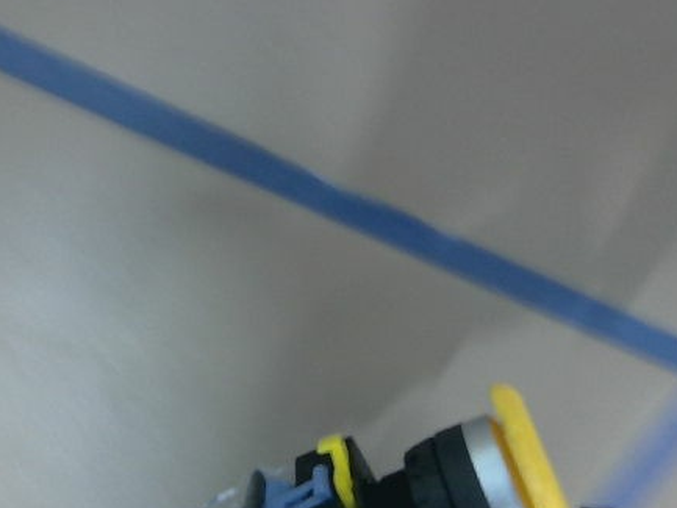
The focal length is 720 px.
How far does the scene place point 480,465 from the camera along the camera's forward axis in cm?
14.8

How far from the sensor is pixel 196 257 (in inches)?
8.28

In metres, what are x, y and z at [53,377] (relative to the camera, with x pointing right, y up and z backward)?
(-0.089, -0.039, -0.224)

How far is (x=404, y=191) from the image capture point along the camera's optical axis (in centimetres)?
20.6

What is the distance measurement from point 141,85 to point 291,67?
0.040m

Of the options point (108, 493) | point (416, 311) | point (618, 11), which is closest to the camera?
point (618, 11)

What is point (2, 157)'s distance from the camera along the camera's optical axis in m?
0.199

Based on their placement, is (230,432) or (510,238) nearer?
(510,238)

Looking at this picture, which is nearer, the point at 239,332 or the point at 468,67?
the point at 468,67

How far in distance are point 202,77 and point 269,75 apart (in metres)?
0.018

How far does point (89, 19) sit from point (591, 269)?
155 mm

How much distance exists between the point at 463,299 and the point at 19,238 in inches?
5.15

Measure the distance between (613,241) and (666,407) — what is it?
6.1 centimetres

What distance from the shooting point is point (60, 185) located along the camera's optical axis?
20.3 cm

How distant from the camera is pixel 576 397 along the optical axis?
22.9cm

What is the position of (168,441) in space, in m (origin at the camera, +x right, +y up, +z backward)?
(-0.055, -0.061, -0.232)

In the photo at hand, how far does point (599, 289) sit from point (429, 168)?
6.4cm

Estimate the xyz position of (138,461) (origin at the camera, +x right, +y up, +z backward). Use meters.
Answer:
(-0.066, -0.068, -0.235)

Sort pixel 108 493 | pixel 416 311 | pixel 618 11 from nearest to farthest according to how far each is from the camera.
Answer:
pixel 618 11
pixel 416 311
pixel 108 493

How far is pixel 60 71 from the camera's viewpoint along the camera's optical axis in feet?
0.632

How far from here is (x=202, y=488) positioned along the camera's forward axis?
239mm

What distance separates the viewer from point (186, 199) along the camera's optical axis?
0.671 feet

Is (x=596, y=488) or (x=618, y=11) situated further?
(x=596, y=488)
